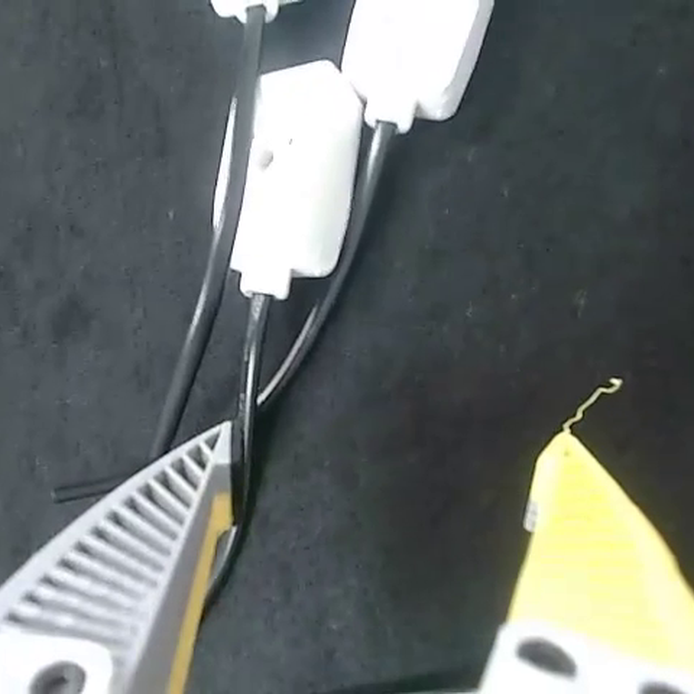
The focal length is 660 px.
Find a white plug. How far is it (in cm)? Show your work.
Location: (409, 49)
Endpoints: (341, 66), (473, 66)
Apparent size = 473 - 341 = 132 px
True size ~ 3.2 cm
Depth = focal length * true size / apparent size = 660 * 3.2 / 132 = 16.0 cm
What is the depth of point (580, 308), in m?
0.148
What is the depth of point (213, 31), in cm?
19.4
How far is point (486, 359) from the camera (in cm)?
15.1
